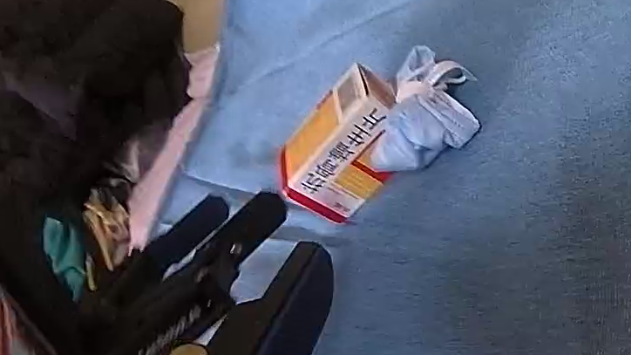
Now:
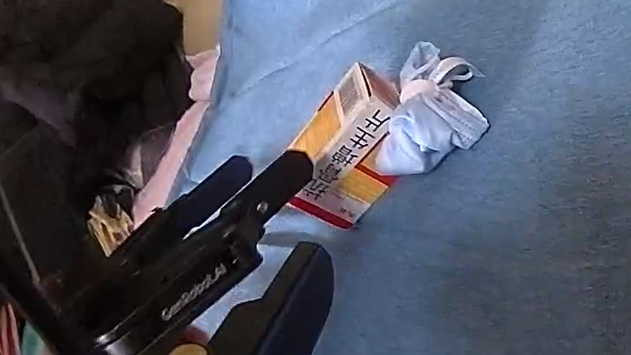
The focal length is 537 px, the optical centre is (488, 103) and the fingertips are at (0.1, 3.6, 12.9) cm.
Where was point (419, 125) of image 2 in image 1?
[414, 124]
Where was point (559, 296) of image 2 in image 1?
[543, 287]
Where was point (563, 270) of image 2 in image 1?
[548, 263]
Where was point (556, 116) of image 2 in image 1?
[546, 119]
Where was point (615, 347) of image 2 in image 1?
[594, 335]
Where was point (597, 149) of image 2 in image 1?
[583, 150]
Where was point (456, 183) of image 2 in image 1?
[449, 181]
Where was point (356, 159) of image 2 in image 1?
[352, 155]
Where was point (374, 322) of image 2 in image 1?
[368, 312]
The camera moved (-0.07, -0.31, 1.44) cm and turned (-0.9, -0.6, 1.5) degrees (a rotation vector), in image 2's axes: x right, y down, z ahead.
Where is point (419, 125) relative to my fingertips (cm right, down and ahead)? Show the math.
Same point in image 1: (414, 124)
Lens distortion: small
Corrected for the turn = (414, 124) rotated by (0.9, 0.6, -1.5) degrees = (420, 117)
Parallax in y = 117 − 125 = -8 px, too small to triangulate
Estimated depth ≈ 25.5 cm
Right of the camera = (x − centre x) × depth ÷ focal length = (419 − 488) × 25.5 ÷ 537 = -3.3 cm
Down from the camera = (y − centre y) × depth ÷ focal length = (125 − 103) × 25.5 ÷ 537 = 1.0 cm
Offset = (right, down, depth) − fingertips = (-3.3, 1.0, 25.5) − (0.1, 3.6, 12.9) = (-3.4, -2.6, 12.6) cm
Would closing now pinch that exact spot? no
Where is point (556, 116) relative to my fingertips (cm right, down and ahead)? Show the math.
Same point in image 1: (546, 119)
Lens distortion: small
Corrected for the turn = (546, 119) rotated by (0.9, 0.6, -1.5) degrees = (552, 109)
Parallax in y = 109 − 116 = -7 px, too small to triangulate
Estimated depth ≈ 24.6 cm
Right of the camera = (x − centre x) × depth ÷ focal length = (556 − 488) × 24.6 ÷ 537 = 3.1 cm
Down from the camera = (y − centre y) × depth ÷ focal length = (116 − 103) × 24.6 ÷ 537 = 0.6 cm
Offset = (right, down, depth) − fingertips = (3.1, 0.6, 24.6) − (0.1, 3.6, 12.9) = (3.0, -3.0, 11.7) cm
Would closing now pinch that exact spot? no
